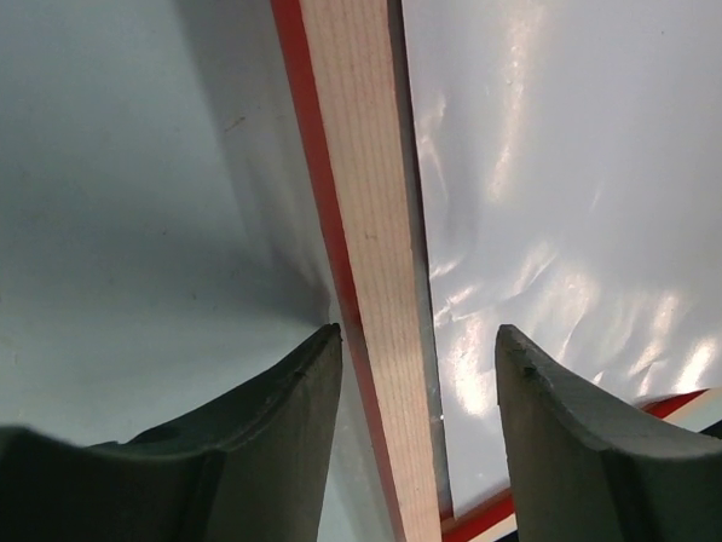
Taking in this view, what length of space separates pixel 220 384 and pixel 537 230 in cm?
10.8

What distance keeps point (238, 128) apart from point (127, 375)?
6.9cm

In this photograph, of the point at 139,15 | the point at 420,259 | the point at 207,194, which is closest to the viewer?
the point at 139,15

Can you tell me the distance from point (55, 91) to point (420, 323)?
0.11 metres

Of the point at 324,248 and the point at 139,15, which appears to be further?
the point at 324,248

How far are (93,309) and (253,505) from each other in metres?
0.07

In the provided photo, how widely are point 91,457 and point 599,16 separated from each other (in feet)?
0.48

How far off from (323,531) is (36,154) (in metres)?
0.18

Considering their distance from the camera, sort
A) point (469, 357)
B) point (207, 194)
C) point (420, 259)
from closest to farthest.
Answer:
point (207, 194) < point (420, 259) < point (469, 357)

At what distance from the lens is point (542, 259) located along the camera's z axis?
174mm

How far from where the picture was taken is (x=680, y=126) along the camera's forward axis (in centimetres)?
16.8

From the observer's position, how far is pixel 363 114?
0.11m

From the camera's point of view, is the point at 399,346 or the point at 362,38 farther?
the point at 399,346

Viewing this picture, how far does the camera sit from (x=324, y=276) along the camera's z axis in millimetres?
144

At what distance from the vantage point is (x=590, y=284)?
0.636ft

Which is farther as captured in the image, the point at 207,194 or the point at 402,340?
the point at 402,340

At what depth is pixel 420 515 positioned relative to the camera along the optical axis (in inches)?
8.34

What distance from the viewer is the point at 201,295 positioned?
13.3 cm

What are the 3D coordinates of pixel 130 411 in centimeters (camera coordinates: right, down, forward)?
(-6.0, 3.7, 14.3)

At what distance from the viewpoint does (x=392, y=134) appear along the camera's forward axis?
0.379 feet

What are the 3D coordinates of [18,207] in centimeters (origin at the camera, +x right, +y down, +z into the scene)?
(-6.4, -1.2, 10.6)

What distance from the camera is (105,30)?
96 millimetres

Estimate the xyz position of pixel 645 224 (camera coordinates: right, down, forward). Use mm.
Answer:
(109, -18, 189)
